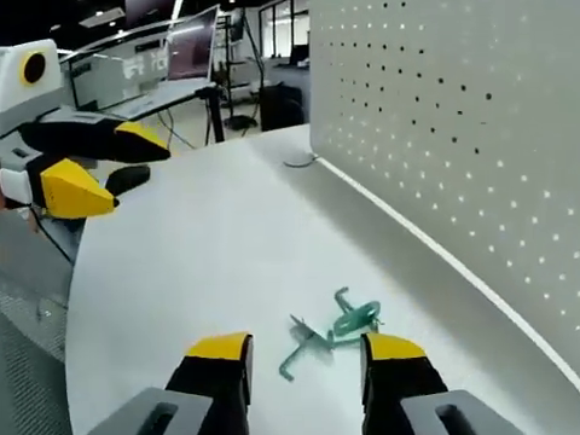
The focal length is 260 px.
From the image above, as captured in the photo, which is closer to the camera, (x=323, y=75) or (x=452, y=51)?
(x=452, y=51)

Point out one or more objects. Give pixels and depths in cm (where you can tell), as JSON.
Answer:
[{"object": "mounting plate", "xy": [520, 123]}, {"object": "hook assembly", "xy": [330, 335], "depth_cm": 18.8}]

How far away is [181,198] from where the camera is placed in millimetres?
369

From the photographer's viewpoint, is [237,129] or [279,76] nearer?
[279,76]

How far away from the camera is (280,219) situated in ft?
1.035

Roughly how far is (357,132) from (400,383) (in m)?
0.312

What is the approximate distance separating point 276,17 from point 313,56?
18.780ft

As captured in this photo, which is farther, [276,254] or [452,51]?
[276,254]

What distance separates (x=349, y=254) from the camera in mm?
262

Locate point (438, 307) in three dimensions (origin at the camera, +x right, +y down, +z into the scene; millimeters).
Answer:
(136, 84, 197)

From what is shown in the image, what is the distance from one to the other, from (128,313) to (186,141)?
2940 mm

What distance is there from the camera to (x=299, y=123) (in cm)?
246.6

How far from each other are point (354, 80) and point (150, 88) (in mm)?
6390

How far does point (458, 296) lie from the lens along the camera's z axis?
20.3 cm

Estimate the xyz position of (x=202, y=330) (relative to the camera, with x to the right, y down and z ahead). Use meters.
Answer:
(-0.077, 0.098, 0.197)

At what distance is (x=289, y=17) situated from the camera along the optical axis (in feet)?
13.220

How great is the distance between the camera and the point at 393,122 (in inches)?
10.07

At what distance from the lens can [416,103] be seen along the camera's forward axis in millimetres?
216
